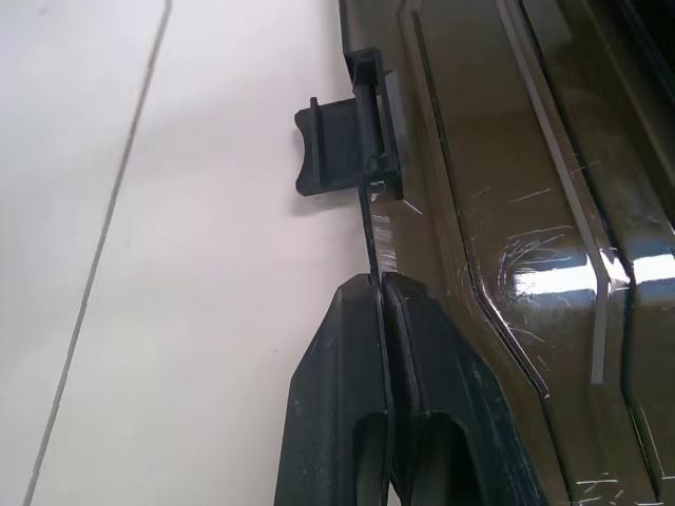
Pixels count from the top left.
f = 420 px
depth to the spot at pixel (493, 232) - 11 cm
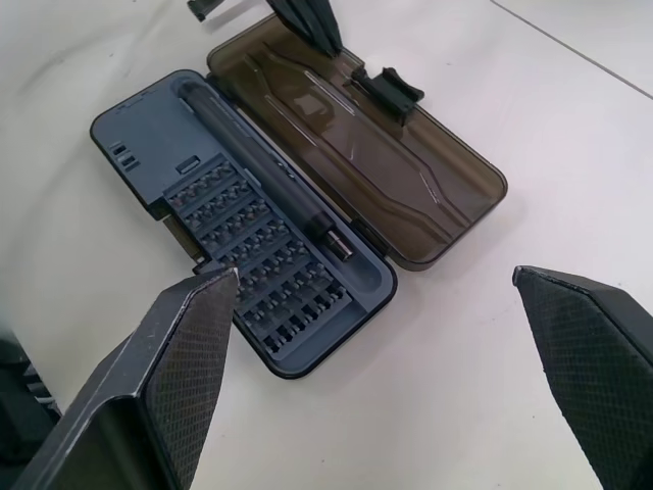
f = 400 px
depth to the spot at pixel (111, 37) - 30 cm
